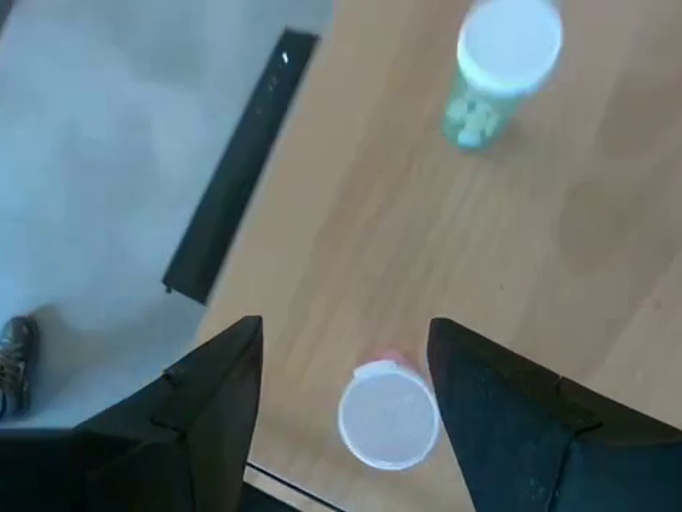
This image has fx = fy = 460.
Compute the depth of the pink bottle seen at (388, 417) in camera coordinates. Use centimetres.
About 11.9 centimetres

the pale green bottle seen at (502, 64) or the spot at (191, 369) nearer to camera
The spot at (191, 369)

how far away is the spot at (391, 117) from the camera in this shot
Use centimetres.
About 18.8 centimetres

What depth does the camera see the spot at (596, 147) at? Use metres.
About 0.180 metres

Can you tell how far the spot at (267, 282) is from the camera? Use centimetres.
About 18.7 centimetres

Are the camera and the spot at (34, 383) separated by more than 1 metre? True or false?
True

